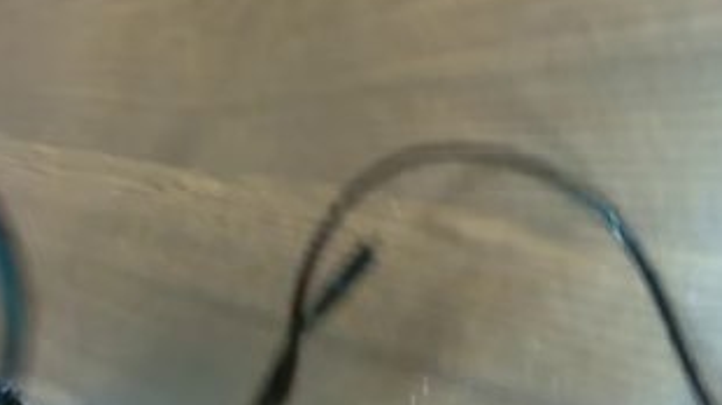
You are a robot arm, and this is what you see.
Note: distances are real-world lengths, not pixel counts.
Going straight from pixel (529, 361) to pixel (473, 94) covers 131 mm.
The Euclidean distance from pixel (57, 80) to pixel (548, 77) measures 406 mm.
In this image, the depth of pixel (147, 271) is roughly 497 mm.
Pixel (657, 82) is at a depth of 322 mm.
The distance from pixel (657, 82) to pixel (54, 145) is 443 mm.
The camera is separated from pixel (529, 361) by 339 mm.
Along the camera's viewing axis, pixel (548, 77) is 352 mm out.
